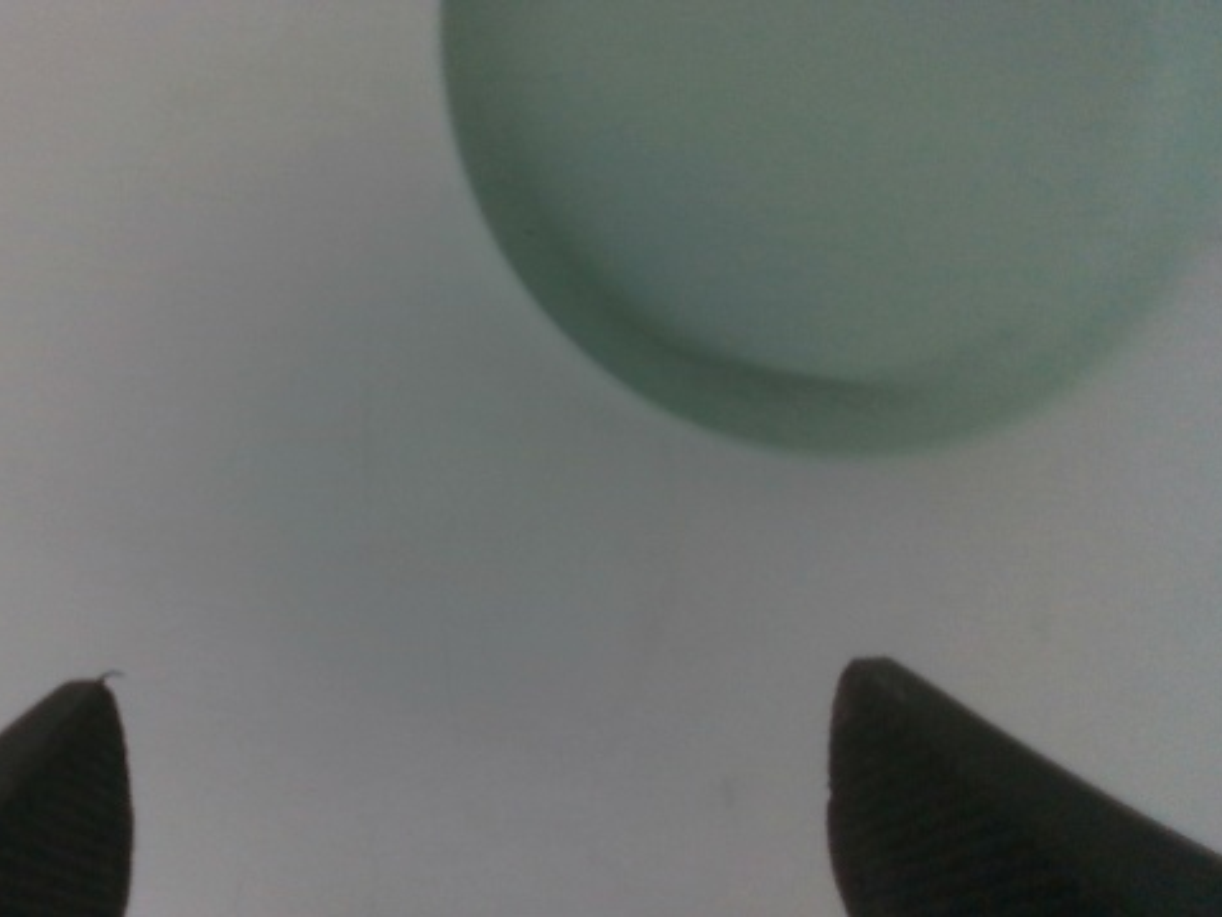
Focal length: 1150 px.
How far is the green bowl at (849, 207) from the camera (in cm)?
28.5
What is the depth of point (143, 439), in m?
0.27
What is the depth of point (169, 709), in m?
0.27
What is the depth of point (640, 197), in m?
0.27
